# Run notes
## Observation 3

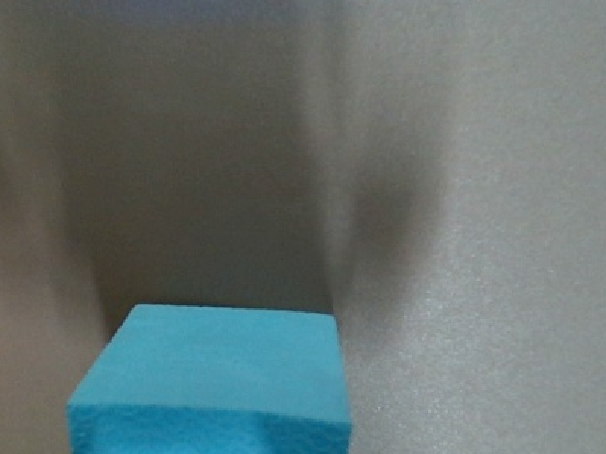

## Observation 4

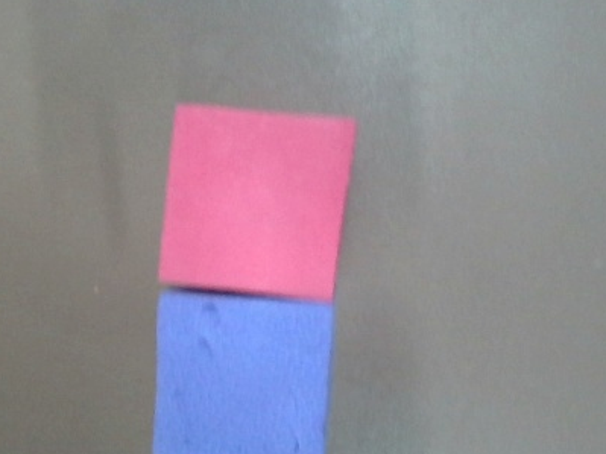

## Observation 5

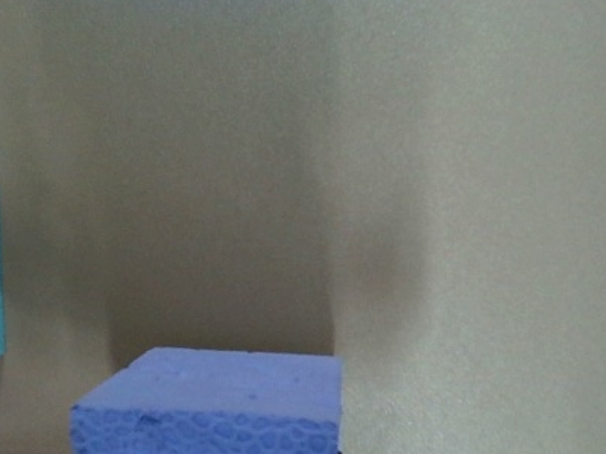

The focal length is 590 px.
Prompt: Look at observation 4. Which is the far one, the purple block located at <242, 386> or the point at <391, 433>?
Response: the point at <391, 433>

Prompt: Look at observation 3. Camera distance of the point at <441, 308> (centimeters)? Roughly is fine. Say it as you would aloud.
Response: seventeen centimetres

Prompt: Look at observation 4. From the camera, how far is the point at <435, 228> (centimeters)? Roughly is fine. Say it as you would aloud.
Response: twenty-five centimetres

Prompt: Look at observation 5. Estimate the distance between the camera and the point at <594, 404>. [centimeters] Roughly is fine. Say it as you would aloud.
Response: nineteen centimetres

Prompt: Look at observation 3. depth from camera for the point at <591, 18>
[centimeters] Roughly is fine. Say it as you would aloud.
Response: fifteen centimetres

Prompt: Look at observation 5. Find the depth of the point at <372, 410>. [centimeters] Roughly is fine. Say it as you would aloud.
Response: nineteen centimetres

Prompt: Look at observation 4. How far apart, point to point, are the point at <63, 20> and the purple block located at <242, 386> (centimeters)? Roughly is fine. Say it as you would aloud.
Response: eighteen centimetres

